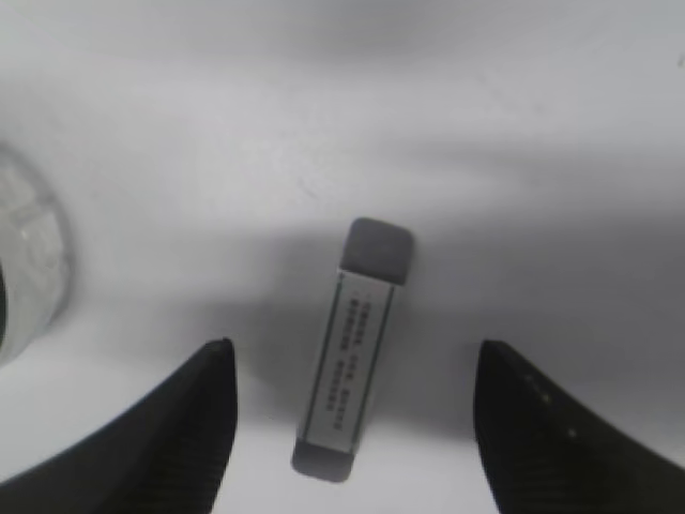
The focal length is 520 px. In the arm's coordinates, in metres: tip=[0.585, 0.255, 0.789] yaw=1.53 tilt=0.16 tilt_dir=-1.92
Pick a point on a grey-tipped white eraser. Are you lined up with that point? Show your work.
Grey-tipped white eraser: pixel (353, 359)
Where the gripper would land: (356, 382)
Gap right in the picture ~ 0.000 m
Gap up in the picture ~ 0.006 m
Picture right, in the arm's axes = (cos(yaw), sin(yaw)) = (cos(1.53), sin(1.53)) = (0.041, 0.999)
Picture up, in the arm's axes = (-sin(yaw), cos(yaw)) = (-0.999, 0.041)
Move = gap right * picture right + gap up * picture up = 0.000 * (0.041, 0.999) + 0.006 * (-0.999, 0.041) = (-0.006, 0.000) m
Goal = tip + move = (0.585, 0.255) + (-0.006, 0.000) = (0.579, 0.255) m
Length of the move = sqrt((-0.006)**2 + 0.000**2) = 0.006 m
Lined up (within 0.02 m)? 0.006 < 0.02, so yes
